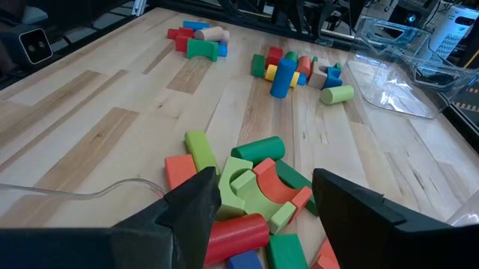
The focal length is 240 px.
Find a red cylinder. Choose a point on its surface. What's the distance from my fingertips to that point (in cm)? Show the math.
Where the fingertips would meet: pixel (268, 175), depth ≈ 10.9 cm
Red cylinder: pixel (240, 235), depth ≈ 20.0 cm
Ahead = object depth - fingertip depth = 20.0 - 10.9 = 9.1 cm
Right of the fingertips ≈ -1.4 cm
Down from the fingertips ≈ 6.5 cm
Distance = sqrt(ahead^2 + right^2 + down^2) = sqrt(9.1^2 + (-1.4)^2 + 6.5^2) = 11.3 cm
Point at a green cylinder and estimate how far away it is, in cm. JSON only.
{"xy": [265, 149], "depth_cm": 28.5}
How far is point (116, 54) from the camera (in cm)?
44.2
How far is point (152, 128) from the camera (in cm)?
31.3
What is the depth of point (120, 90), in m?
0.36
